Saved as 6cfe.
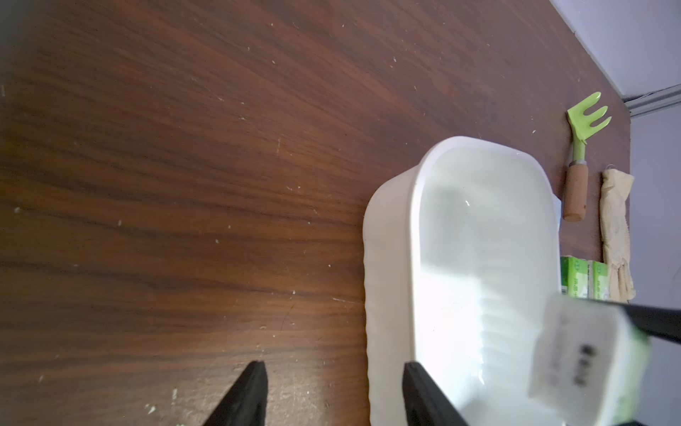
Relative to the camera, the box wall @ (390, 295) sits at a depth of one hundred forty-two millimetres.
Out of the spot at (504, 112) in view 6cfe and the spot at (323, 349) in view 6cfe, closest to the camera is the spot at (323, 349) in view 6cfe.
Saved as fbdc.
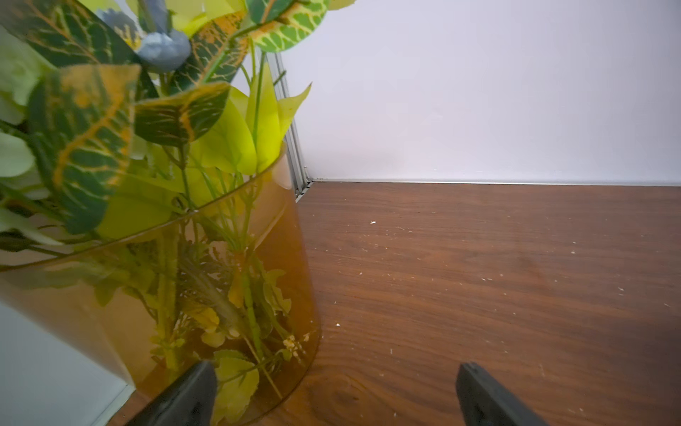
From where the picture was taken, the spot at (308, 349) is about two hundred seven millimetres away.
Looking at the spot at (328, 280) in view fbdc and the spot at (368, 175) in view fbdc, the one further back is the spot at (368, 175) in view fbdc.
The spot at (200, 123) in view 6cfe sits one hundred thirty-two millimetres from the camera.
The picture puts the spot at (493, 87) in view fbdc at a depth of three hundred eighty-four millimetres.
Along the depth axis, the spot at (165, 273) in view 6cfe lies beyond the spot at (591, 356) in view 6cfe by twenty-three millimetres.
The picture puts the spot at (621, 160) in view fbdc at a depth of three hundred seventy-five millimetres.
